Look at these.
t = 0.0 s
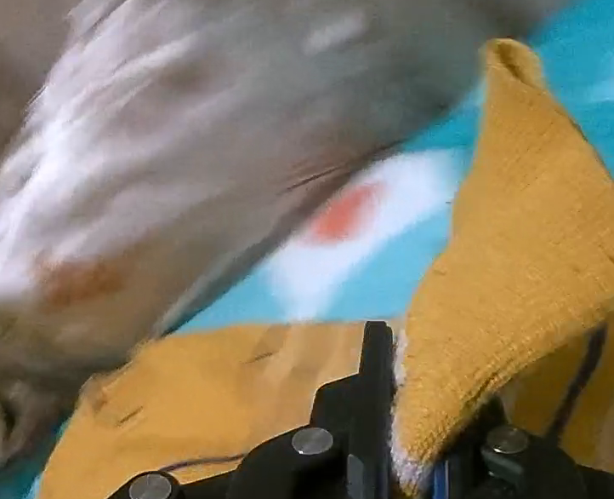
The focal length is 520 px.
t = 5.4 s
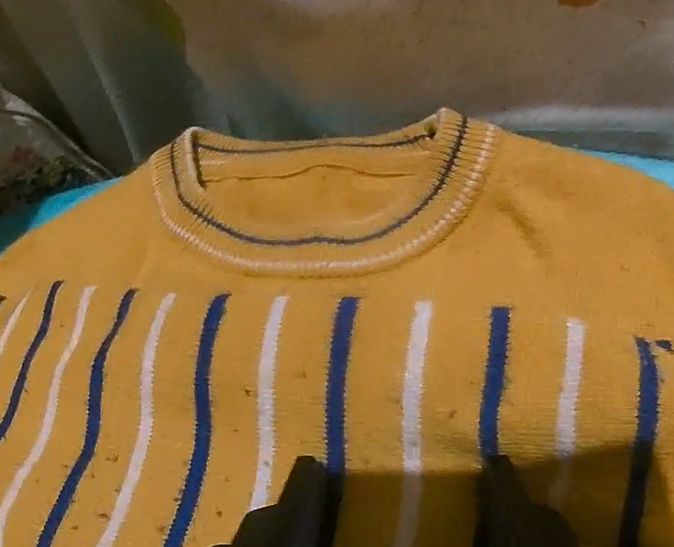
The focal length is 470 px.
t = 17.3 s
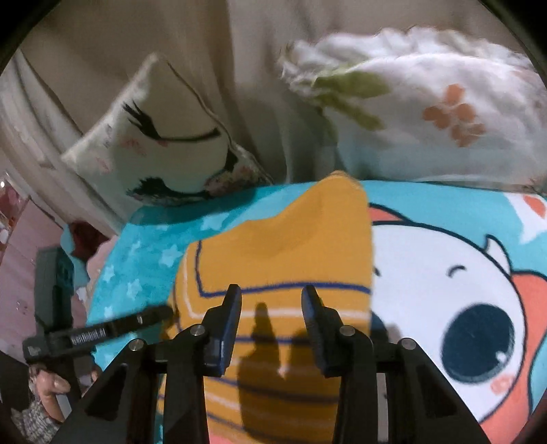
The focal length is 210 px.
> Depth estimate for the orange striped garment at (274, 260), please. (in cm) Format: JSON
{"answer_cm": 17.3}
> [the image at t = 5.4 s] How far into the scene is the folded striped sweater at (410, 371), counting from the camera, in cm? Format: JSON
{"answer_cm": 11.9}
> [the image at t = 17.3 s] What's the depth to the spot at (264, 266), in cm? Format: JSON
{"answer_cm": 17.4}
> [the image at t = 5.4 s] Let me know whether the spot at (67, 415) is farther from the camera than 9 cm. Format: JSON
{"answer": true}
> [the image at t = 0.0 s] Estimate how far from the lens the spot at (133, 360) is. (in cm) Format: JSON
{"answer_cm": 50.3}
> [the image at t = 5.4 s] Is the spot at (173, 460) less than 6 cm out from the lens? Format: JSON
{"answer": false}
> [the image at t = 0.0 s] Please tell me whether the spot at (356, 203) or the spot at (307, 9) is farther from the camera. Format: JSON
{"answer": "spot at (356, 203)"}
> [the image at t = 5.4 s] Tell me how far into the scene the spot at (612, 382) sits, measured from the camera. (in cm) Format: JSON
{"answer_cm": 10.2}
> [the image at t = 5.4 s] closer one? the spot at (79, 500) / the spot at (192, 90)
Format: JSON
{"answer": "spot at (79, 500)"}
